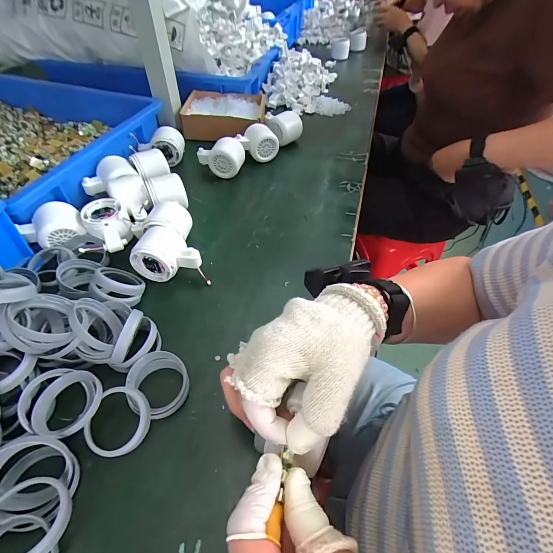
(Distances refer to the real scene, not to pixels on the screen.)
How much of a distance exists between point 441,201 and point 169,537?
0.90m

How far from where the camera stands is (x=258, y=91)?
888 mm

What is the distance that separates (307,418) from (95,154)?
0.55 metres

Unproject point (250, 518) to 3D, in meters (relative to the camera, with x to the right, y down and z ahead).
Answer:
(-0.014, 0.129, 0.166)

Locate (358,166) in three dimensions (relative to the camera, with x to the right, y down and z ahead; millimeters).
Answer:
(165, -224, 634)

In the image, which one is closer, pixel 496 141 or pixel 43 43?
pixel 496 141

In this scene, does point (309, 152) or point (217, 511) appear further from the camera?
point (309, 152)

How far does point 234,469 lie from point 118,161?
49.8 centimetres

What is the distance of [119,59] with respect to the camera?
74.5cm

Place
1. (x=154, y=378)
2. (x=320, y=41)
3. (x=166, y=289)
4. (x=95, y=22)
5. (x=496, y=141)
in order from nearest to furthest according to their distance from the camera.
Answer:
(x=154, y=378) → (x=166, y=289) → (x=496, y=141) → (x=95, y=22) → (x=320, y=41)

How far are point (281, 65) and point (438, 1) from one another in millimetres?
423

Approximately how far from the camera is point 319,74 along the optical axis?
0.99 m

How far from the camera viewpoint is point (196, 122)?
2.186 ft

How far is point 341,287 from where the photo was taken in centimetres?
25.8

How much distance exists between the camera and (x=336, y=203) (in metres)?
0.54

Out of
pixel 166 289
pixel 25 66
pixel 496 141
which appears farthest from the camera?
pixel 25 66

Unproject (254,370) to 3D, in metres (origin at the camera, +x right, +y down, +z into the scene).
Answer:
(-0.015, 0.065, 0.215)

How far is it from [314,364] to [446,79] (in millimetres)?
824

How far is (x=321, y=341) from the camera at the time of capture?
0.22m

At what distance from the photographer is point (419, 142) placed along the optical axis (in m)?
0.83

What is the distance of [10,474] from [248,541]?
0.24m

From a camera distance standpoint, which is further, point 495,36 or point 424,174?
point 424,174

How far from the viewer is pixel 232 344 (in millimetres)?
359
